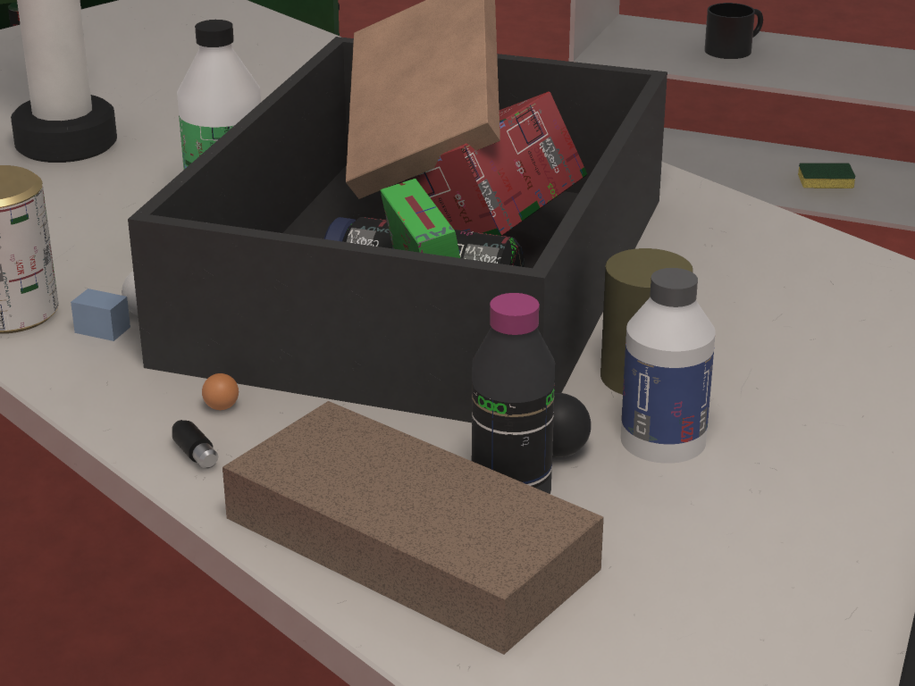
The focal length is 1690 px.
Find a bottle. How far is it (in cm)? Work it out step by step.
Location: (514, 394)
Edge pixels: (513, 293), (513, 478)
Span in the image = 478 − 293 = 185 px
True span ≈ 11.8 cm
Distance = focal length × true span / span in the image = 1690 × 11.8 / 185 = 107.8 cm
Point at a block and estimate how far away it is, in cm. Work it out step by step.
Location: (100, 314)
Edge pixels: (71, 308), (129, 320)
Span in the image = √((129 − 71)² + (320 − 308)²) = 59 px
True span ≈ 4.3 cm
Distance = focal length × true span / span in the image = 1690 × 4.3 / 59 = 123.2 cm
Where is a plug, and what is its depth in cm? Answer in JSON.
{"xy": [194, 443], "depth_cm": 111.4}
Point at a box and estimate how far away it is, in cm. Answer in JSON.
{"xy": [507, 171], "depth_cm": 129.8}
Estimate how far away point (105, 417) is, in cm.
117.3
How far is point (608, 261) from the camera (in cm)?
118.5
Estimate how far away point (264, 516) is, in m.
1.04
